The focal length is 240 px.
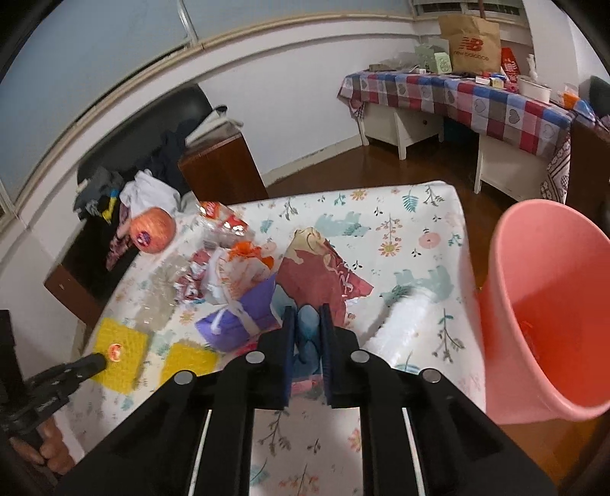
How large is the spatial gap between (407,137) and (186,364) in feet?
4.803

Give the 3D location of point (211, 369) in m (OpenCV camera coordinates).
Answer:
(-0.084, 0.105, 0.178)

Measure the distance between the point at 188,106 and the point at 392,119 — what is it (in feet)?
3.534

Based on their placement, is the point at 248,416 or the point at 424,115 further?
the point at 424,115

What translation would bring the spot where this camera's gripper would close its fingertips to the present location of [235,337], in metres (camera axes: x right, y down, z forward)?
(-0.063, 0.039, 0.059)

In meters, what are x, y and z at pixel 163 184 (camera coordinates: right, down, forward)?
(-0.444, -0.209, 0.615)

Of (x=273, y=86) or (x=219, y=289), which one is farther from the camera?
(x=273, y=86)

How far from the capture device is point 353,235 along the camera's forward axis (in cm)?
25.3

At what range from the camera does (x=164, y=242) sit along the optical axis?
344 mm

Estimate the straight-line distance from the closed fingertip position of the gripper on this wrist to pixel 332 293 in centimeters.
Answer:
2.0

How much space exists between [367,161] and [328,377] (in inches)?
57.44

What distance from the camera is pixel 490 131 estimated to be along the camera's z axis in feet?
1.988

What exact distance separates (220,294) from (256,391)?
152 millimetres

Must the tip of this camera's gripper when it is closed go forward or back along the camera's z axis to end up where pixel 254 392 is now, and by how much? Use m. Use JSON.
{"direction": "back", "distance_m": 0.064}

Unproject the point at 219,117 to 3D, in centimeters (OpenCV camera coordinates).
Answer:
(-34.5, -53.4, 78.4)

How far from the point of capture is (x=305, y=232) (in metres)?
0.161

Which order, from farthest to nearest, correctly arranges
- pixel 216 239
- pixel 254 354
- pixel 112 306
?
1. pixel 112 306
2. pixel 216 239
3. pixel 254 354

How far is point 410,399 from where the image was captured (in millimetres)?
63

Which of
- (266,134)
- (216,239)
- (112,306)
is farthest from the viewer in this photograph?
(266,134)

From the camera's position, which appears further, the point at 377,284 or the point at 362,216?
the point at 362,216

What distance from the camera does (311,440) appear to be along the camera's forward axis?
0.416ft

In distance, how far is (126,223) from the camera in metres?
0.665

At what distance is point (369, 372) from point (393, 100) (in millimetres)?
1317

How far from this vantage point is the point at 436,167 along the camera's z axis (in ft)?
3.707

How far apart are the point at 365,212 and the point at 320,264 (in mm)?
144

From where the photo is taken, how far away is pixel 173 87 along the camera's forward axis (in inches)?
32.19

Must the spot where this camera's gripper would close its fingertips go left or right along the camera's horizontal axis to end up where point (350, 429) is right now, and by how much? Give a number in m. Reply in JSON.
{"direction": "right", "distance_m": 0.030}
